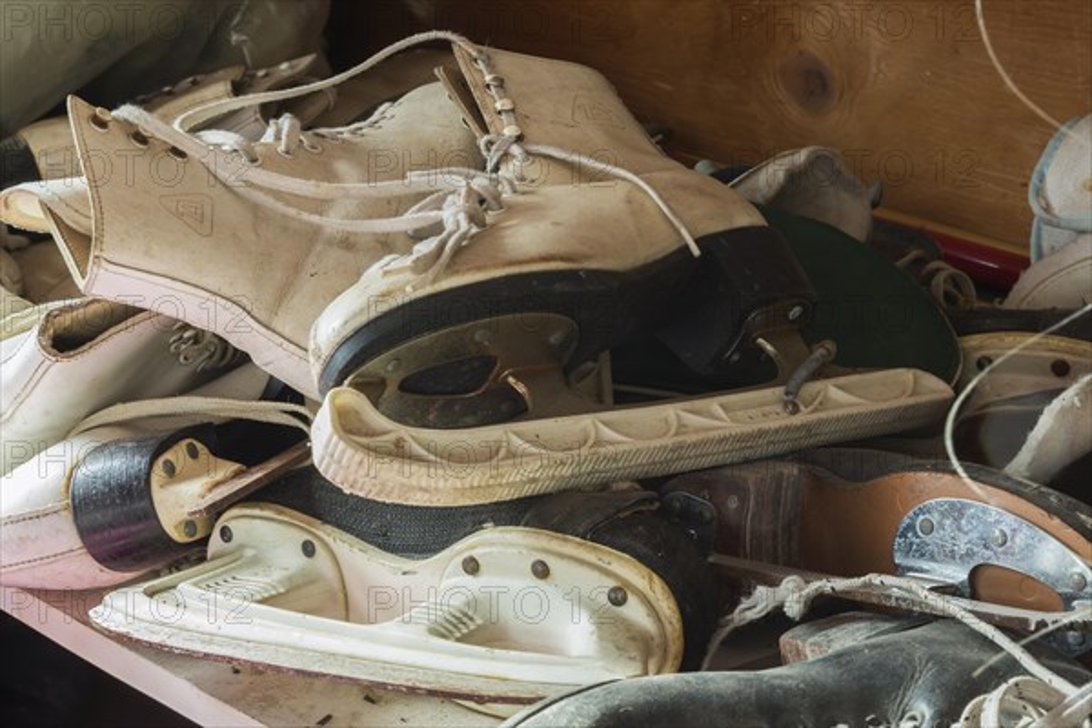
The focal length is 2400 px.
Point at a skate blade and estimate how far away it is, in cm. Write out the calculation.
Location: (606, 441)
Endpoints: (317, 463), (950, 397)
Size in pixels = sqrt((950 - 317)**2 + (463 - 397)**2) = 636 px
Real size ~ 28.0 cm
Depth = focal length * real size / size in pixels = 2400 * 28.0 / 636 = 105.7 cm
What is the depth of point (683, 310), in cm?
113.4
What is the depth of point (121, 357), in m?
1.205
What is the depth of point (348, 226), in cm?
112.6
